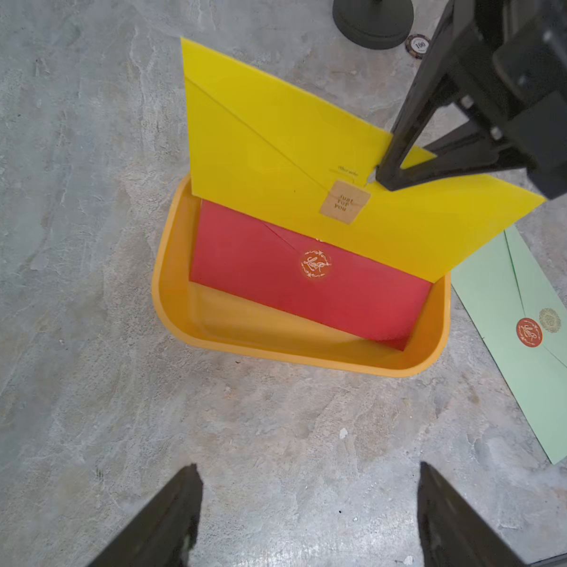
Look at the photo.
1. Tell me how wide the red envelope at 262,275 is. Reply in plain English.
roughly 7.0 centimetres
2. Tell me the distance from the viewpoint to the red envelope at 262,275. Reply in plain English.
Around 28.8 centimetres.
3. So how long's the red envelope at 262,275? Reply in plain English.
It's about 21.3 centimetres long.
